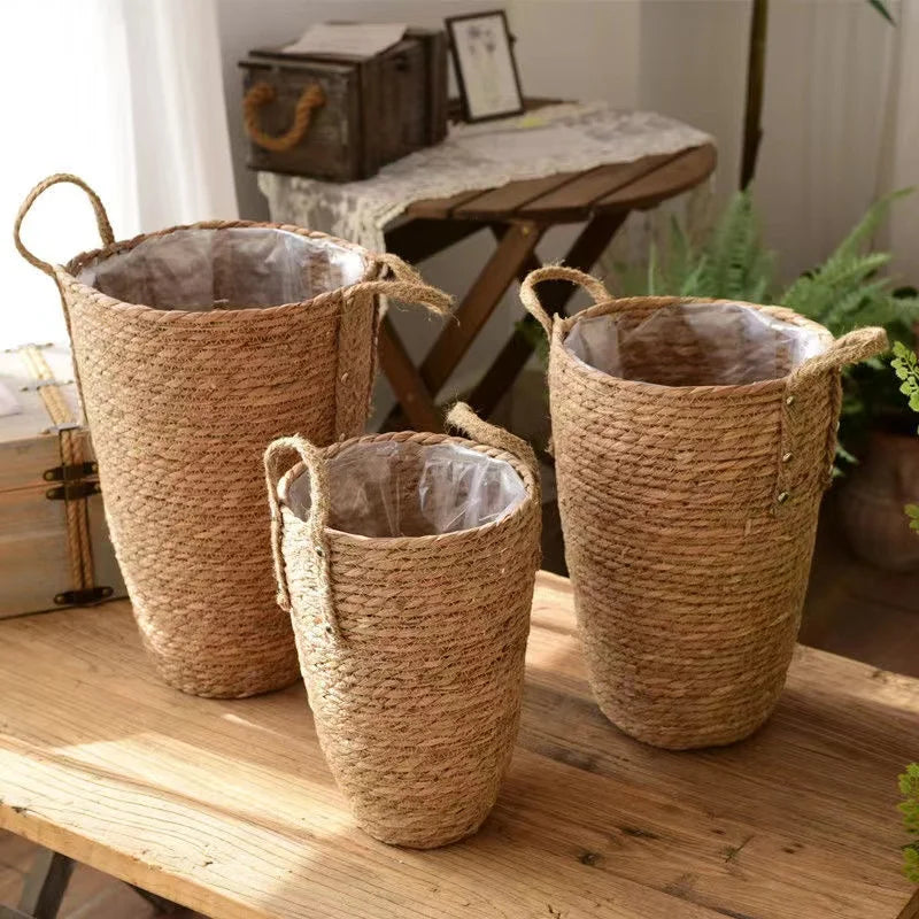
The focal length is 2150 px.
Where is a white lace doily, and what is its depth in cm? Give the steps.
Position in the image: (476, 164)
Edge pixels: (272, 213), (710, 137)
Apparent size = sqrt((710 - 272)^2 + (213 - 137)^2) = 445 px
Actual size ≈ 53.4 cm
Distance from the camera = focal length * actual size / apparent size = 2150 * 53.4 / 445 = 258.0 cm
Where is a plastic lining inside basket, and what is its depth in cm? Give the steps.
Position in the image: (224, 268)
Edge pixels: (77, 275), (367, 263)
Apparent size = sqrt((367 - 77)^2 + (275 - 263)^2) = 290 px
Actual size ≈ 25.7 cm
Distance from the camera = focal length * actual size / apparent size = 2150 * 25.7 / 290 = 190.5 cm
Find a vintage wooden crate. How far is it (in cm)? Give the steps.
Position in the image: (345, 107)
Edge pixels: (246, 125), (446, 89)
Apparent size = sqrt((446 - 246)^2 + (125 - 89)^2) = 203 px
Actual size ≈ 23.6 cm
Distance from the camera = focal length * actual size / apparent size = 2150 * 23.6 / 203 = 250.0 cm
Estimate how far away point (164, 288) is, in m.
1.906
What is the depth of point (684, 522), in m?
1.692
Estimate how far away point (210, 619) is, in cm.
182.7
